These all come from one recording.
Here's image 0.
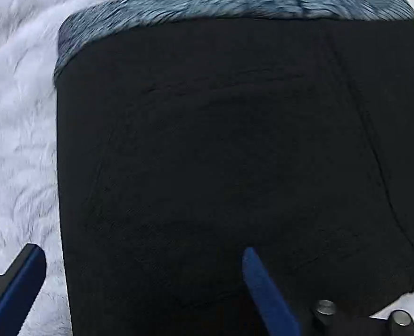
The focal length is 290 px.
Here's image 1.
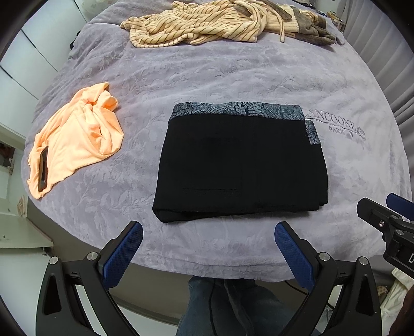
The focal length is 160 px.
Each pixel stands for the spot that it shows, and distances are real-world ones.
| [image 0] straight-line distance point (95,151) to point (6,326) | 10.1cm |
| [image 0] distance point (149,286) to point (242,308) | 4.5cm |
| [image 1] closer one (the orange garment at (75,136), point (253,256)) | point (253,256) |
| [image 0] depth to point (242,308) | 12.4cm |
